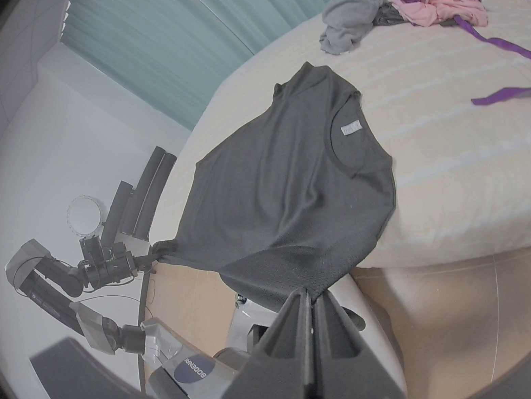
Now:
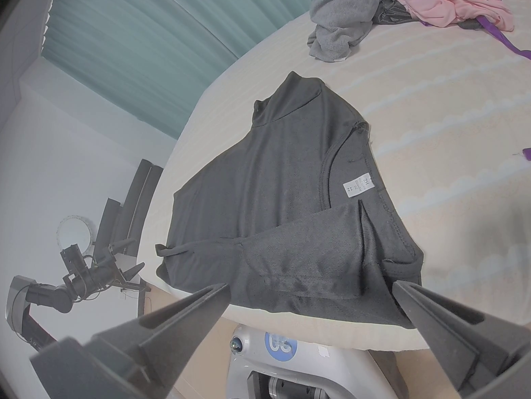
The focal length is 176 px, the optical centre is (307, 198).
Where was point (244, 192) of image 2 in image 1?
[265, 146]
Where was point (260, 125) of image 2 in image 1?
[279, 101]
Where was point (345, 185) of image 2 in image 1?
[342, 128]
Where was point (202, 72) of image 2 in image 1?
[219, 66]
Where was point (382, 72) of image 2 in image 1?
[374, 60]
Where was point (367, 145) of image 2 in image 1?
[358, 105]
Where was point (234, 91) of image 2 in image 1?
[253, 80]
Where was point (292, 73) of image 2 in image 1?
[307, 63]
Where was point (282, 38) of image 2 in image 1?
[296, 36]
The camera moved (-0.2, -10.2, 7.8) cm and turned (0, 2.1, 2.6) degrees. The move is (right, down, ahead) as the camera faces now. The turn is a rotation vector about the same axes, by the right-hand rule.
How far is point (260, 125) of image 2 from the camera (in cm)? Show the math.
In image 1: (279, 101)
Lens distortion: too large to triangulate
Estimated depth ≈ 35.6 cm
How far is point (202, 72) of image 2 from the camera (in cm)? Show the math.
In image 1: (219, 66)
Lens distortion: too large to triangulate
Estimated depth ≈ 133.3 cm
